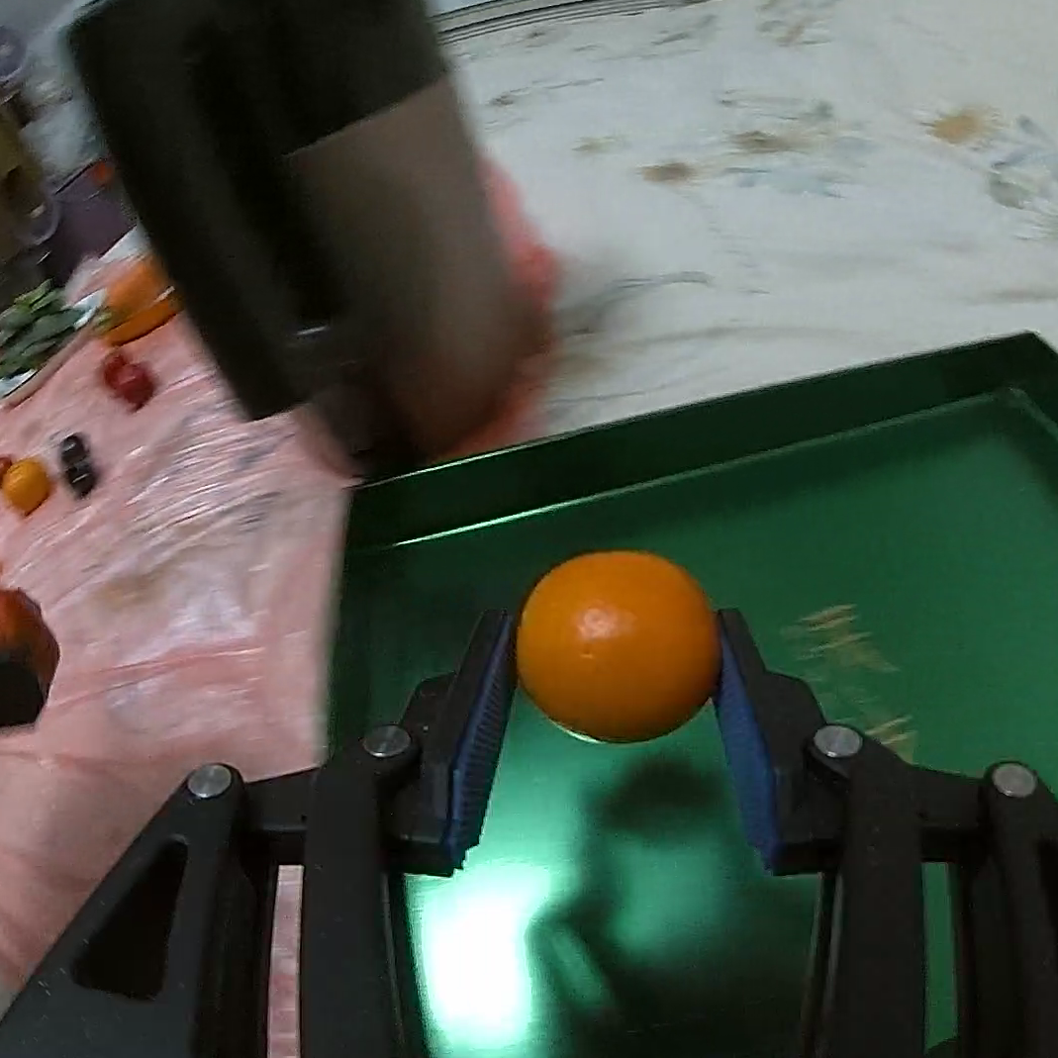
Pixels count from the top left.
For my lab report, what is the width of the orange?
3.7 centimeters, roughly.
i need the depth for the orange
About 9.6 centimeters from the camera.
